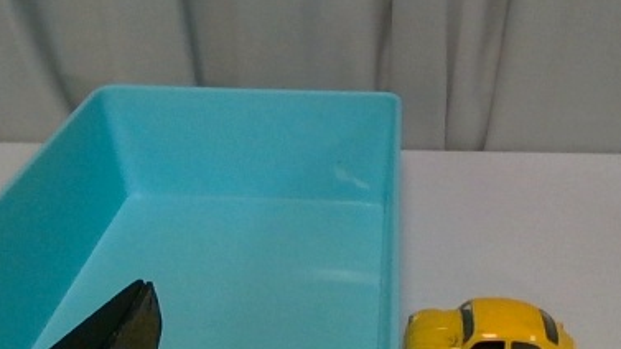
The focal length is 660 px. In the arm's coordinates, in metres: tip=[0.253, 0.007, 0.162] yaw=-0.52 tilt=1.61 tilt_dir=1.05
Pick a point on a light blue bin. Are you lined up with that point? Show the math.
Light blue bin: pixel (392, 288)
Where the gripper would land if it went straight down: below the image
Offset right in the image: about 0.013 m
Offset up in the image: about 0.180 m
Image right, in the arm's axes = (cos(yaw), sin(yaw)) = (cos(-0.52), sin(-0.52)) = (0.868, -0.497)
Image up, in the arm's axes = (-sin(yaw), cos(yaw)) = (0.497, 0.868)
Move = offset right * image right + offset up * image up = 0.013 * (0.868, -0.497) + 0.180 * (0.497, 0.868) = (0.101, 0.150) m
New position = tip + move = (0.253, 0.007) + (0.101, 0.150) = (0.354, 0.157) m
Length of the move = sqrt(0.101^2 + 0.150^2) = 0.181 m
Lined up (within 0.02 m)? 0.181 >= 0.02, so no
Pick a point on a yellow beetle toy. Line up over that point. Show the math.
Yellow beetle toy: pixel (491, 344)
Where the gripper would land if it went straight down: below the image
Offset right in the image: about 0.074 m
Offset up in the image: about 0.204 m
Image right, in the arm's axes = (cos(yaw), sin(yaw)) = (cos(-0.52), sin(-0.52)) = (0.868, -0.497)
Image up, in the arm's axes = (-sin(yaw), cos(yaw)) = (0.497, 0.868)
Move = offset right * image right + offset up * image up = 0.074 * (0.868, -0.497) + 0.204 * (0.497, 0.868) = (0.166, 0.140) m
New position = tip + move = (0.253, 0.007) + (0.166, 0.140) = (0.419, 0.147) m
Length of the move = sqrt(0.166^2 + 0.140^2) = 0.217 m
Lined up before the move (within 0.02 m)? 0.217 >= 0.02, so no
